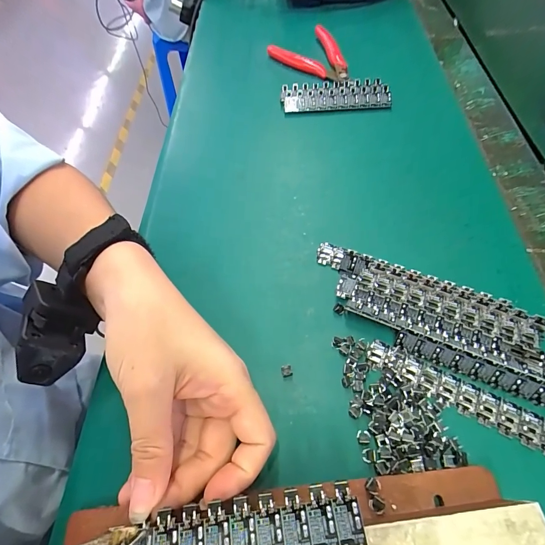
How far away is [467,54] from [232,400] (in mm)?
464

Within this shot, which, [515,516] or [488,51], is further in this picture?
[488,51]

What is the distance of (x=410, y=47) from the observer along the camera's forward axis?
0.429 metres

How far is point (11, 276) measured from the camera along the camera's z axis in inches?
9.21

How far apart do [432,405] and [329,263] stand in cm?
11.3

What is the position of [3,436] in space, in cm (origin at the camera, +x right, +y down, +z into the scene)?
(-13.9, 8.5, 17.4)

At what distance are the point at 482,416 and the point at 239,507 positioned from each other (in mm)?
143

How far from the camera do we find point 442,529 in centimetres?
13.6

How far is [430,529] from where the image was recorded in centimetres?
13.7

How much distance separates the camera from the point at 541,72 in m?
0.388

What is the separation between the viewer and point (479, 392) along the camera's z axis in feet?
0.648

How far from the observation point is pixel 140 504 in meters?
0.147

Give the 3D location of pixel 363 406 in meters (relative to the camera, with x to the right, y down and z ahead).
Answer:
(0.053, 0.078, 0.195)

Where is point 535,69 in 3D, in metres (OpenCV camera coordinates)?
(0.307, -0.237, 0.392)

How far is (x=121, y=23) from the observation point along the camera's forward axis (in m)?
1.223

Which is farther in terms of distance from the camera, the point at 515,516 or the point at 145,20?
the point at 145,20

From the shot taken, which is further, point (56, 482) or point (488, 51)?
point (488, 51)

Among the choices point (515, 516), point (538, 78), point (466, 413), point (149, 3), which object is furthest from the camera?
point (149, 3)

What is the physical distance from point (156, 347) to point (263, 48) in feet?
1.391

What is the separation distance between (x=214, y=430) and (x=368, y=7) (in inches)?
23.52

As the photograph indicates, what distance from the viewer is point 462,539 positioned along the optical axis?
0.440 ft

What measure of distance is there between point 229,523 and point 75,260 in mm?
160

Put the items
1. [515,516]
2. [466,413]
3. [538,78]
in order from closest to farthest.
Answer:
[515,516] < [466,413] < [538,78]
